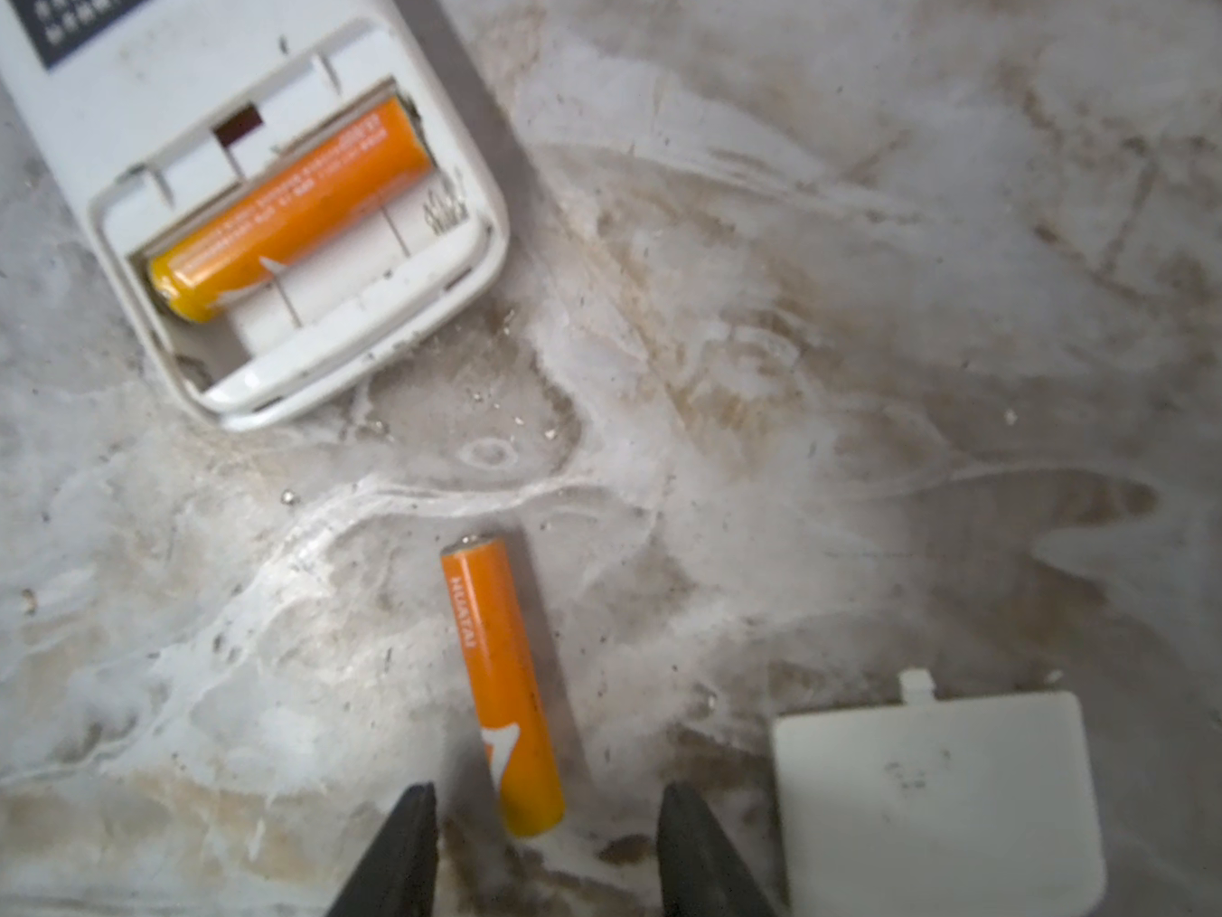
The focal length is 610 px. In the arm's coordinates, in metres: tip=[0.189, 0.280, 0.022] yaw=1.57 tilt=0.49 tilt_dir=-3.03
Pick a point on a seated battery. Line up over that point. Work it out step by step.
Seated battery: at (288, 204)
Spot straight below the gripper: (542, 817)
Offset right in the picture ~ -0.034 m
Offset up in the picture ~ 0.085 m
Picture right, in the arm's axes = (cos(yaw), sin(yaw)) = (cos(1.57), sin(1.57)) = (0.001, 1.000)
Picture up, in the arm's axes = (-sin(yaw), cos(yaw)) = (-1.000, 0.001)
Move = offset right * picture right + offset up * picture up = -0.034 * (0.001, 1.000) + 0.085 * (-1.000, 0.001) = (-0.085, -0.034) m
Target = tip + move = (0.189, 0.280) + (-0.085, -0.034) = (0.104, 0.246) m
Length of the move = sqrt((-0.085)**2 + (-0.034)**2) = 0.092 m
Lined up already (within 0.02 m)? 0.092 >= 0.02, so no
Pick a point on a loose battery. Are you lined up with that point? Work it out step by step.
Loose battery: at (502, 684)
Spot straight below the gripper: (542, 817)
Offset right in the picture ~ -0.005 m
Offset up in the picture ~ 0.020 m
Picture right, in the arm's axes = (cos(yaw), sin(yaw)) = (cos(1.57), sin(1.57)) = (0.001, 1.000)
Picture up, in the arm's axes = (-sin(yaw), cos(yaw)) = (-1.000, 0.001)
Move = offset right * picture right + offset up * picture up = -0.005 * (0.001, 1.000) + 0.020 * (-1.000, 0.001) = (-0.020, -0.005) m
Target = tip + move = (0.189, 0.280) + (-0.020, -0.005) = (0.169, 0.275) m
Length of the move = sqrt((-0.020)**2 + (-0.005)**2) = 0.021 m
Lined up (within 0.02 m)? 0.021 >= 0.02, so no
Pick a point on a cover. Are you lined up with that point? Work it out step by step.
Cover: at (935, 815)
Spot straight below the gripper: (542, 817)
Offset right in the picture ~ 0.061 m
Offset up in the picture ~ 0.000 m
Picture right, in the arm's axes = (cos(yaw), sin(yaw)) = (cos(1.57), sin(1.57)) = (0.001, 1.000)
Picture up, in the arm's axes = (-sin(yaw), cos(yaw)) = (-1.000, 0.001)
Move = offset right * picture right + offset up * picture up = 0.061 * (0.001, 1.000) + 0.000 * (-1.000, 0.001) = (0.000, 0.061) m
Target = tip + move = (0.189, 0.280) + (0.000, 0.061) = (0.189, 0.341) m
Length of the move = sqrt(0.000**2 + 0.061**2) = 0.061 m
Lined up (within 0.02 m)? 0.061 >= 0.02, so no
